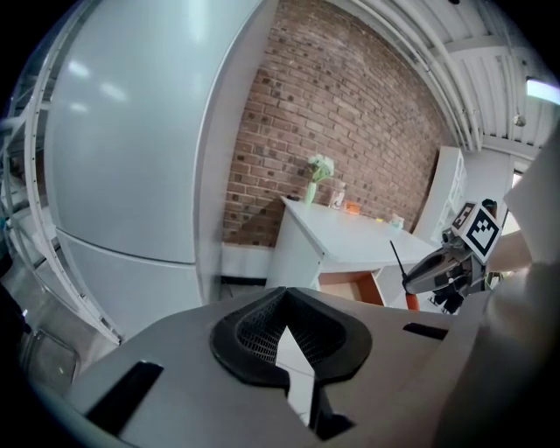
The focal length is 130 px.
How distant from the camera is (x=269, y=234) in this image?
0.921 metres

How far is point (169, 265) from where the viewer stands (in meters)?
0.197

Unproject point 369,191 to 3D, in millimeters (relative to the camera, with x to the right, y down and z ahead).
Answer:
(702, -261, 968)

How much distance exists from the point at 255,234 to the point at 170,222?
729 millimetres

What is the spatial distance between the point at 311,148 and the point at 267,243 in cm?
70.3

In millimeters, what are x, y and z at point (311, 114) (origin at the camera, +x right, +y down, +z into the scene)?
(166, -649, 655)

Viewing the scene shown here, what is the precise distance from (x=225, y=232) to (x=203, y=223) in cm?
62.1

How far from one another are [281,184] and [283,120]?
37.6 centimetres

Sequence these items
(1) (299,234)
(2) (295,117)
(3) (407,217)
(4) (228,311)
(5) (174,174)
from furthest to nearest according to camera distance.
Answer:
(3) (407,217) > (2) (295,117) > (1) (299,234) > (5) (174,174) > (4) (228,311)

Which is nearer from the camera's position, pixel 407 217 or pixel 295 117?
pixel 295 117

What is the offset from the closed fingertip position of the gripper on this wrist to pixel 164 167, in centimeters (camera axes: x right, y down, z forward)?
(-17.6, -13.1, 3.1)

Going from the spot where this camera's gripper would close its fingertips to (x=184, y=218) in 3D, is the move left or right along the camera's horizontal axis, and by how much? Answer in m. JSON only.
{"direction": "left", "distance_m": 0.162}

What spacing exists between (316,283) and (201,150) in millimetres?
416

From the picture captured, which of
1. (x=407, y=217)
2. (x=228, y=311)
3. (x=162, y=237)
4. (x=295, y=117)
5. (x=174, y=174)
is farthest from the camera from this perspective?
(x=407, y=217)

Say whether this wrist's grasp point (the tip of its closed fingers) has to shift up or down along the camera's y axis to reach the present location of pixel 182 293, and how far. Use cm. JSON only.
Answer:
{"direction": "down", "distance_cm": 10.2}

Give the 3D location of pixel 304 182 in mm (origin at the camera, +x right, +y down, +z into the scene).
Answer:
(134, -260, 827)

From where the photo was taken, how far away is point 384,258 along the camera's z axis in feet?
1.102

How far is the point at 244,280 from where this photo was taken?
0.997m

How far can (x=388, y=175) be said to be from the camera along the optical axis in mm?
950

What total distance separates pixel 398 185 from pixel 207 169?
59.16 inches

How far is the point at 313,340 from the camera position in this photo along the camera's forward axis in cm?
6.5

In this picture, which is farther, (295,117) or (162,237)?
(295,117)

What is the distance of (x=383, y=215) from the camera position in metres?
1.121

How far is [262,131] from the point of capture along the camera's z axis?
64.8cm

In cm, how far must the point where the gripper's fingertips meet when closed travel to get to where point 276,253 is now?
70.7

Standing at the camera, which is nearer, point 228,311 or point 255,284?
point 228,311

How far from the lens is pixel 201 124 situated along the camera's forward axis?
13.7cm
